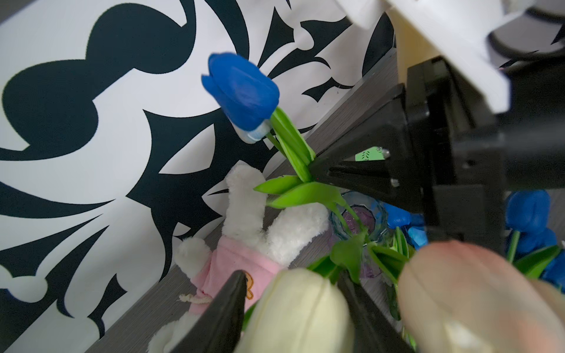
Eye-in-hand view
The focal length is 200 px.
**Question:** Check: the plush toy @ (252, 250) lies to the left of the end effector? Answer yes or no.
**Answer:** Yes.

**Question:** Along the gripper's pointing direction, would the plush toy @ (252, 250) lie beyond a 20 centimetres advance? Answer yes or no.
**Answer:** No.

